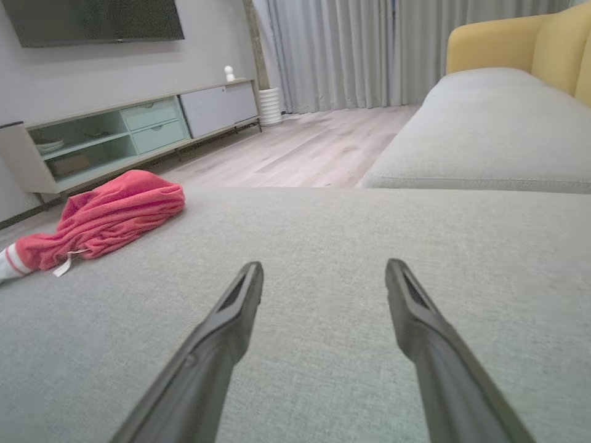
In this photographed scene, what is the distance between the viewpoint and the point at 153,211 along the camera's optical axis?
0.433m

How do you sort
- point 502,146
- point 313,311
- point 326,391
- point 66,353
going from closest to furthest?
point 326,391, point 313,311, point 66,353, point 502,146

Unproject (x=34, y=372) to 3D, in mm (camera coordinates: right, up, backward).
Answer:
(-218, -126, -252)

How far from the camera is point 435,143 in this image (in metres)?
0.655

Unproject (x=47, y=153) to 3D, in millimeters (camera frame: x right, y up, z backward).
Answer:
(-1379, 376, -1793)

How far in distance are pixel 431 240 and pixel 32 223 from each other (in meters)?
2.260

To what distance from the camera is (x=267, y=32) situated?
376.2 cm

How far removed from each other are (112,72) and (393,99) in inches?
106.00

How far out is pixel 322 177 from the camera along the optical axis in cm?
169.3

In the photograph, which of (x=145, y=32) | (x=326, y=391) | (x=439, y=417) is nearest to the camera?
(x=439, y=417)

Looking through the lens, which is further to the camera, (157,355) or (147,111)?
(147,111)

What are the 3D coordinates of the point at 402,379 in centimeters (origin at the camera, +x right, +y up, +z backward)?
(6.4, -9.5, -17.0)

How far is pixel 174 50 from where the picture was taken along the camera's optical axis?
107.69 inches

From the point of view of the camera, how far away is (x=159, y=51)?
8.602ft

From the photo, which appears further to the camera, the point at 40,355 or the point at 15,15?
the point at 15,15

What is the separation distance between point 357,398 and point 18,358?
303 mm

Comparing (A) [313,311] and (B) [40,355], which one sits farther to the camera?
(B) [40,355]

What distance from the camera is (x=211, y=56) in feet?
10.089

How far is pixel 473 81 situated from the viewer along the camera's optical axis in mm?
1508

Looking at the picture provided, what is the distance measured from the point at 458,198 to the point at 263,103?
3.253m

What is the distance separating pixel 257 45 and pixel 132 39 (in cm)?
133.7

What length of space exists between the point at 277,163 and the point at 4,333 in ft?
6.026

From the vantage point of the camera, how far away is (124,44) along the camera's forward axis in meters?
2.380
